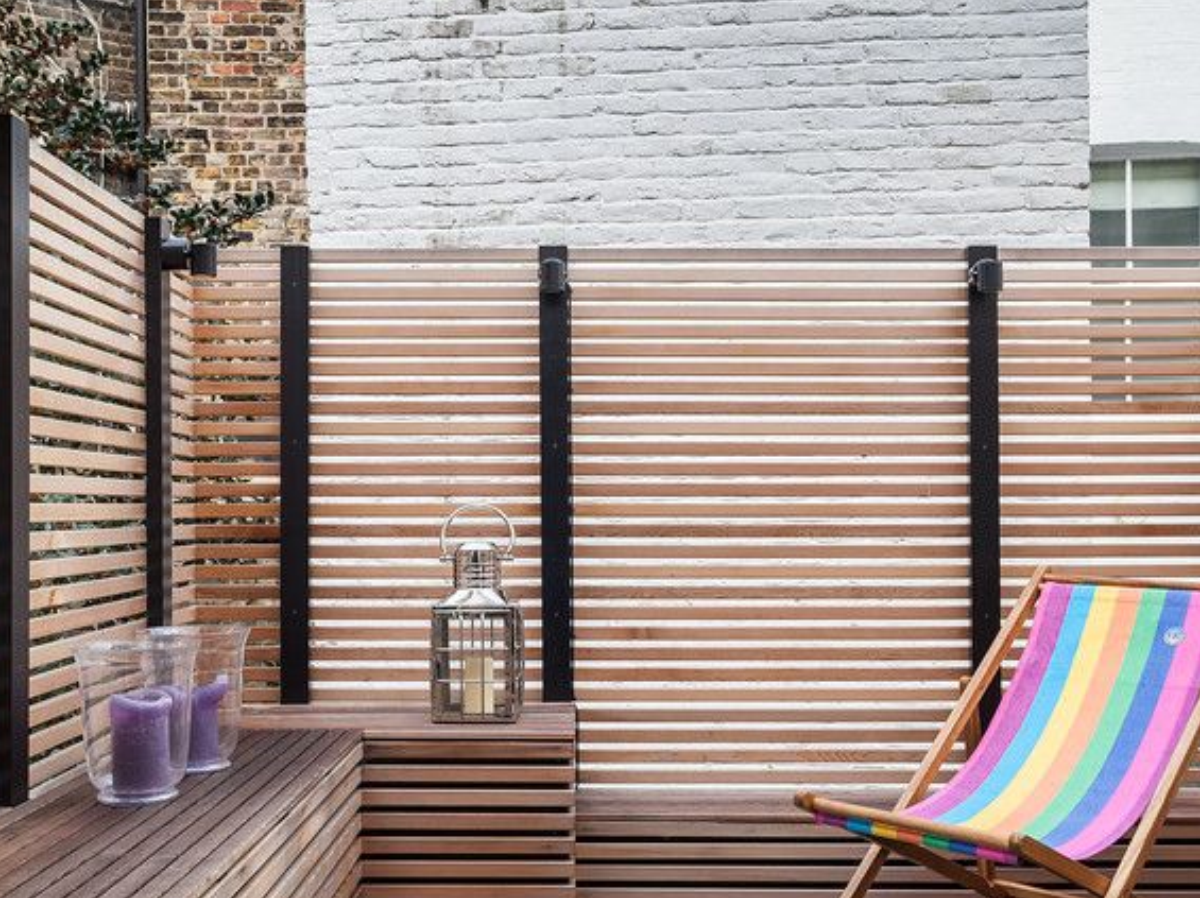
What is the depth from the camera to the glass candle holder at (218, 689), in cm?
313.7
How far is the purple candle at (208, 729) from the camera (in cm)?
312.9
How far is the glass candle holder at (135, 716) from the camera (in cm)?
280.1
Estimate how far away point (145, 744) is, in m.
2.809
